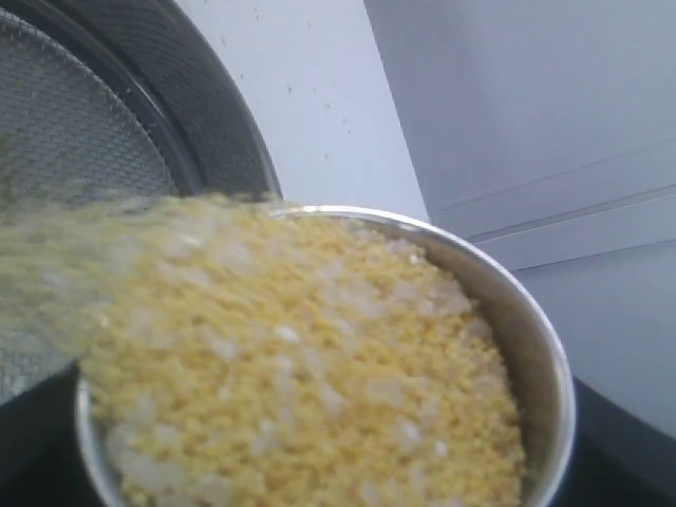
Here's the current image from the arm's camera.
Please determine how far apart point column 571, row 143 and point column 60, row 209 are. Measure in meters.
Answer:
0.779 meters
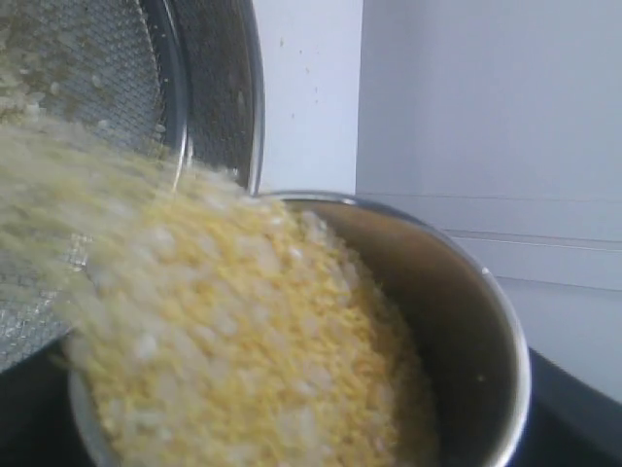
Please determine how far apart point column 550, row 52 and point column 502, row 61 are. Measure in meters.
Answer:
0.073 meters
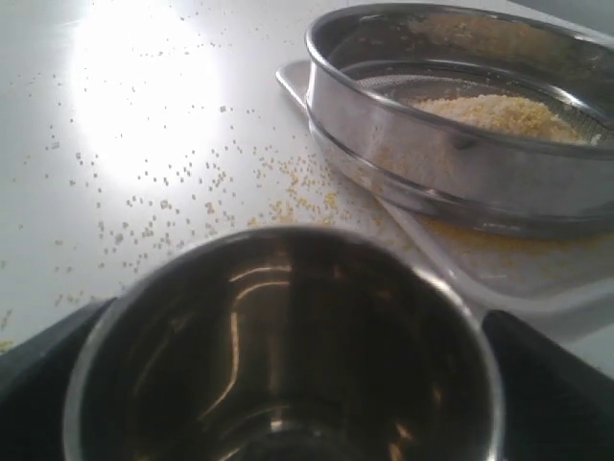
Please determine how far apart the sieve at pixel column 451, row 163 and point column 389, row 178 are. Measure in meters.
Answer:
0.032 meters
